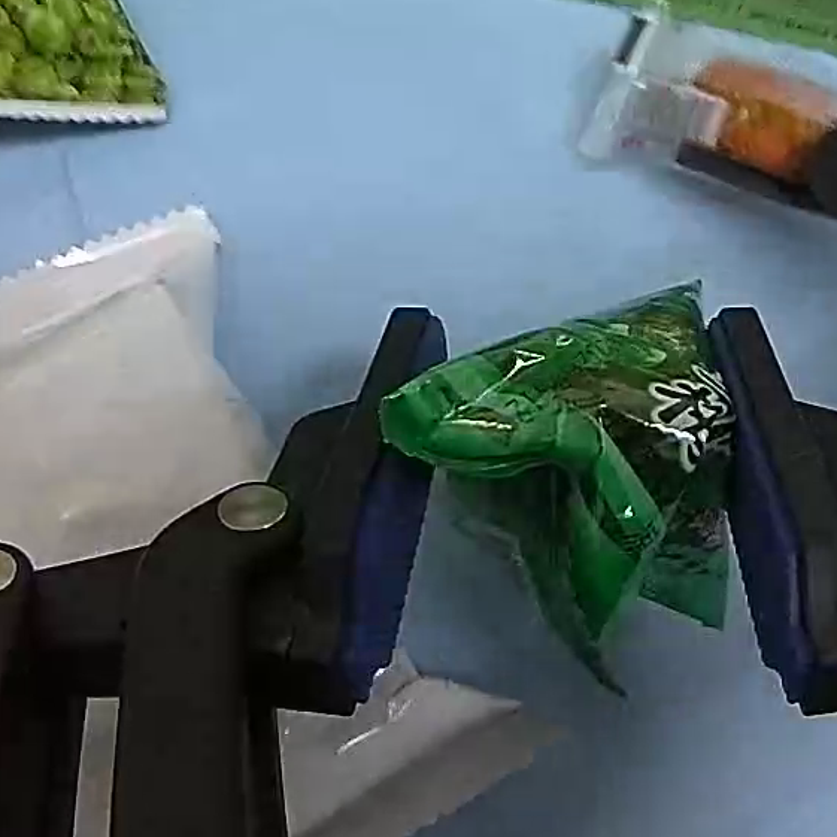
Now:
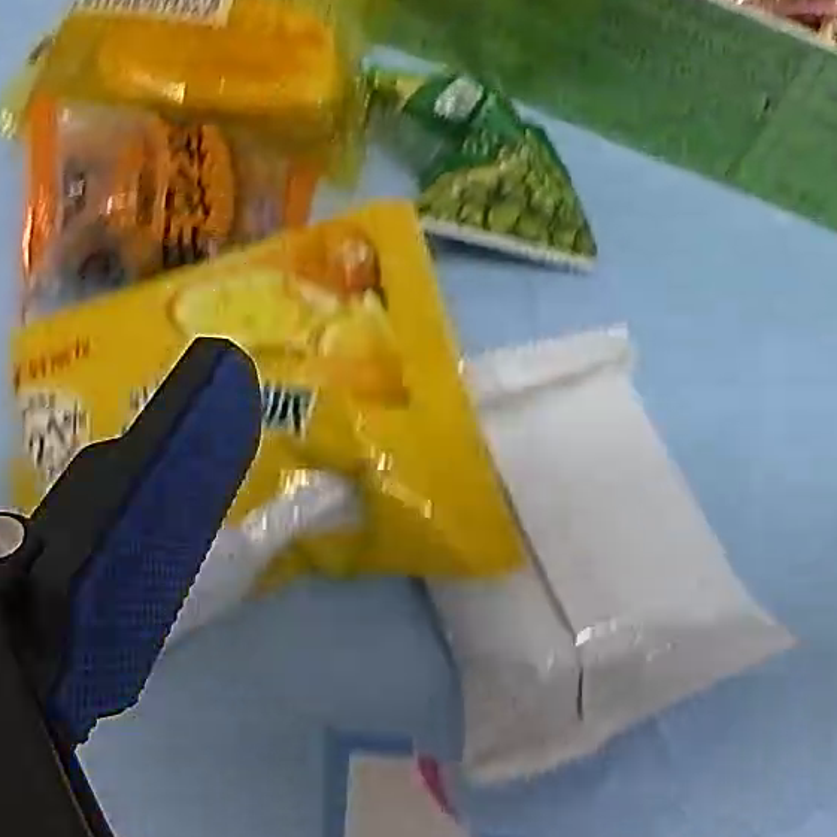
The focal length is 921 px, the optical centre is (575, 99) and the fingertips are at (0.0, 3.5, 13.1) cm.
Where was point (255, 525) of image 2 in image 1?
out of view
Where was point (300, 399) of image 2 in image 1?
out of view
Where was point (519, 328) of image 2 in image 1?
[43, 243]
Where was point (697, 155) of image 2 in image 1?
out of view
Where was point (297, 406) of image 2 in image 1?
out of view
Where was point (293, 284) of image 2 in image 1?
out of view
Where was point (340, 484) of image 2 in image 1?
out of view
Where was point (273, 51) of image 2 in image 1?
out of view
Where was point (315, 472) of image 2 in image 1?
out of view
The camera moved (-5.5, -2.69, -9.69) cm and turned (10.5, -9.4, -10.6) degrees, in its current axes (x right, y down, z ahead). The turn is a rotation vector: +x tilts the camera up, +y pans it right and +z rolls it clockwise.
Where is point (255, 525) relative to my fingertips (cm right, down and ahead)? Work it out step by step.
Same point in image 1: out of view, so can't triangulate
Depth by eye ≈ 15.8 cm
Right of the camera ≈ -6.2 cm
Down from the camera ≈ 8.3 cm
Offset = (right, down, depth) − fingertips = (-6.2, 8.3, 15.8) − (0.0, 3.5, 13.1) = (-6.2, 4.8, 2.7) cm
Would closing now pinch that exact spot? no
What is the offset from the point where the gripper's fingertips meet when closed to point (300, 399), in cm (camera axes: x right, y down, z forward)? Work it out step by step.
Same point in image 1: out of view, so can't triangulate
Depth by eye ≈ 16.8 cm
Right of the camera ≈ -5.4 cm
Down from the camera ≈ 5.9 cm
Offset = (right, down, depth) − fingertips = (-5.4, 5.9, 16.8) − (0.0, 3.5, 13.1) = (-5.4, 2.4, 3.7) cm
Would closing now pinch that exact spot? no
